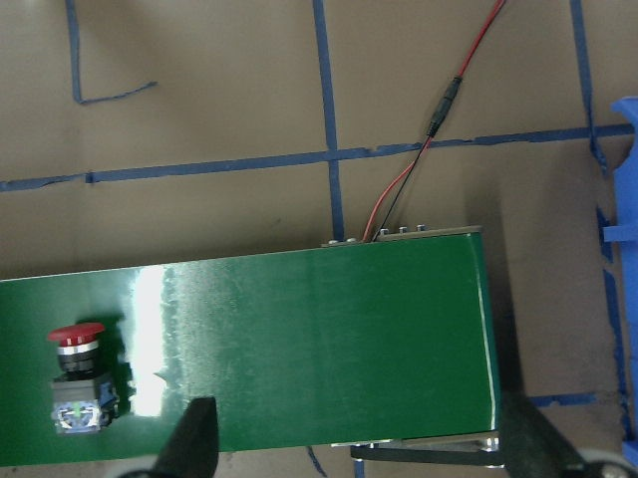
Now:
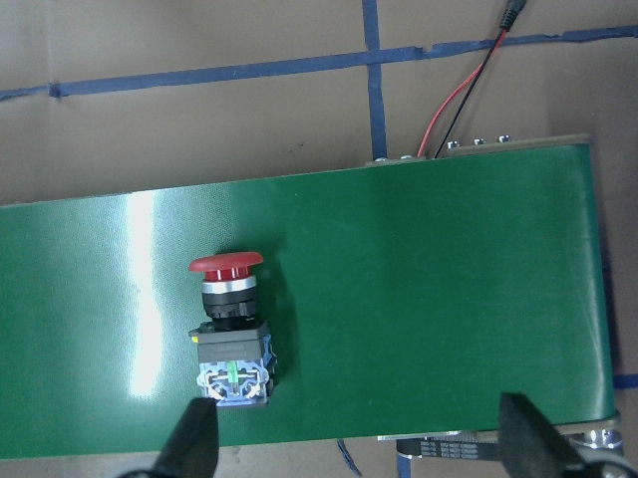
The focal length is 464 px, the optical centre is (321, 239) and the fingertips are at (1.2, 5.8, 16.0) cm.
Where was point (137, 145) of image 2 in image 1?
[153, 221]
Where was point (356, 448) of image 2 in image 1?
[321, 455]
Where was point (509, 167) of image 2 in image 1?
[423, 250]
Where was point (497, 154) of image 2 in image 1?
[414, 240]
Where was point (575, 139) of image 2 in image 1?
[472, 229]
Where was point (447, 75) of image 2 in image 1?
[388, 169]
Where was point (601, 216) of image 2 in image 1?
[502, 279]
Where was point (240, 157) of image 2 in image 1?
[232, 230]
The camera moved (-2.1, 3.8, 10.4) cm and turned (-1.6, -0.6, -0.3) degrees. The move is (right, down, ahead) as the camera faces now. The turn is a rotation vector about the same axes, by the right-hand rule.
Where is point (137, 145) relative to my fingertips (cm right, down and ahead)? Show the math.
Match in image 1: (153, 221)
Lens distortion: small
Corrected for the turn = (153, 221) rotated by (1.6, 0.6, 0.3) degrees = (158, 207)
Disparity in y = 207 - 145 = 62 px
Pixels from centre = 207 - 239 = -32 px
Depth = (focal length · move down - pixels from centre · move ahead) / disparity = (464 · 3.8 - (-32) · 10.4) / 62 = (1763.2 - (-332.8)) / 62 = 2096 / 62 = 33.8 cm
Right of the camera = (x - centre x) · depth / focal length = (137 - 321) · 33.8 / 464 = -13.4 cm
Down from the camera = (y - centre y) · depth / focal length = (145 - 239) · 33.8 / 464 = -6.8 cm
From the fingertips = (right, down, depth) - fingertips = (-13.4, -6.8, 33.8) - (1.2, 5.8, 16.0) = (-14.6, -12.6, 17.8) cm
Would the fingertips close on that exact spot? no
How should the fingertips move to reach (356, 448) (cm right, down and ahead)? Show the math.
Match in image 1: (321, 455)
Lens distortion: small
Corrected for the turn = (321, 455) rotated by (1.6, 0.6, 0.3) degrees = (325, 439)
Disparity in x = 325 - 356 = -31 px
Pixels from centre = 325 - 321 = 4 px
Depth = (focal length · move right - pixels from centre · move ahead) / disparity = (464 · (-2.1) - 4 · 10.4) / (-31) = (-974.4 - 41.6) / (-31) = -1016 / (-31) = 32.8 cm
Right of the camera = (x - centre x) · depth / focal length = (356 - 321) · 32.8 / 464 = 2.5 cm
Down from the camera = (y - centre y) · depth / focal length = (448 - 239) · 32.8 / 464 = 14.8 cm
From the fingertips = (right, down, depth) - fingertips = (2.5, 14.8, 32.8) - (1.2, 5.8, 16.0) = (1.3, 9.0, 16.8) cm
Would the fingertips close on that exact spot? no
